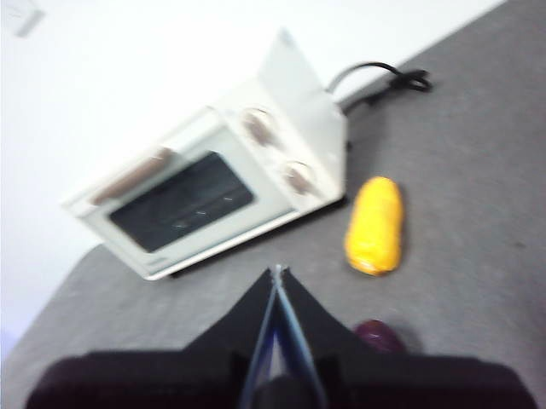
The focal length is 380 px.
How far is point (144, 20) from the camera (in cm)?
74.7
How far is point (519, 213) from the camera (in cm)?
33.0
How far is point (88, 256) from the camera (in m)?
1.079
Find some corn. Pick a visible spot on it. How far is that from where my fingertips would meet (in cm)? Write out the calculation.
Where the fingertips would meet: pixel (279, 277), depth ≈ 13.4 cm
Corn: pixel (372, 239), depth ≈ 35.7 cm
Forward = object depth − fingertip depth = 35.7 − 13.4 = 22.3 cm
Right of the fingertips ≈ 8.6 cm
Down from the fingertips ≈ 0.7 cm
Straight-line distance = √(forward² + right² + down²) = √(22.3² + 8.6² + 0.7²) = 23.9 cm
